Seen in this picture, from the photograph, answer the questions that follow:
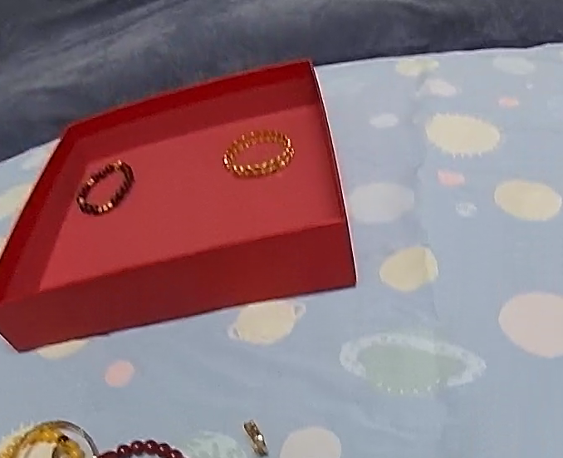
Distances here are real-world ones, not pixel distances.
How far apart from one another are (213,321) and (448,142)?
0.751ft

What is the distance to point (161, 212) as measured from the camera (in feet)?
1.306

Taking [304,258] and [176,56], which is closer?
[304,258]

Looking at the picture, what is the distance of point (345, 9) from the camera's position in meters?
0.888

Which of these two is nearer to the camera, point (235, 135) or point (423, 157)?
point (423, 157)

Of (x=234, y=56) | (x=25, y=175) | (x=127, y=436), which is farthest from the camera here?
(x=234, y=56)

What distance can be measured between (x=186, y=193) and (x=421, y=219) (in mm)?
186

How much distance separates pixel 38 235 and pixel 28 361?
0.111 metres

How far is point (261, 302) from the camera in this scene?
30.0 cm

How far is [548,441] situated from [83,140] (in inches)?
18.15

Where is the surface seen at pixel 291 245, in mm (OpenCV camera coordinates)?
(5, 9, 271)

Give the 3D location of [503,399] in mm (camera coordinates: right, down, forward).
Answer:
(107, 76, 220)

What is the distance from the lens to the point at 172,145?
18.75 inches

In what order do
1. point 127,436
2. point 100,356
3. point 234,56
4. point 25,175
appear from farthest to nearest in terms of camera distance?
point 234,56
point 25,175
point 100,356
point 127,436

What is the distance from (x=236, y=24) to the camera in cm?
91.7

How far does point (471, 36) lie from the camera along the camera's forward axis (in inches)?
34.37

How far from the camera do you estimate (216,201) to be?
39.1 cm

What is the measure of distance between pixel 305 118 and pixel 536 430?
330 millimetres

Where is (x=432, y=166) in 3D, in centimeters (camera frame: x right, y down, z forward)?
(10.9, -4.9, 36.7)

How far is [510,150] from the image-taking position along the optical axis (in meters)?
0.367

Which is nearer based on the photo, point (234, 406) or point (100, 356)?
point (234, 406)

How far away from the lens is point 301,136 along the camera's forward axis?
1.422ft

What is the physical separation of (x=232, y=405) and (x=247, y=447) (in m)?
0.026
